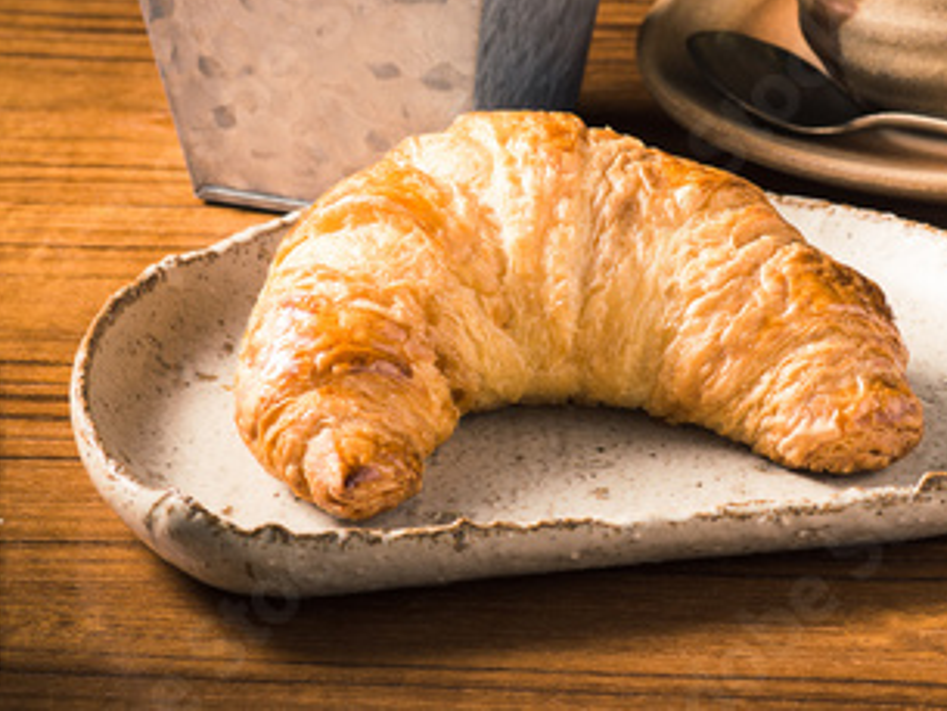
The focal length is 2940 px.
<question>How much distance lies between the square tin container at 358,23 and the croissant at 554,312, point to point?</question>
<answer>9.8 centimeters</answer>
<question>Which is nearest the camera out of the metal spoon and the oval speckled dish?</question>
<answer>the oval speckled dish</answer>
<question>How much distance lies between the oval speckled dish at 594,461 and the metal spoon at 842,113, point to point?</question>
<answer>13.6 centimeters</answer>
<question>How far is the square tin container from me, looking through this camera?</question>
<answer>61.8 centimeters</answer>
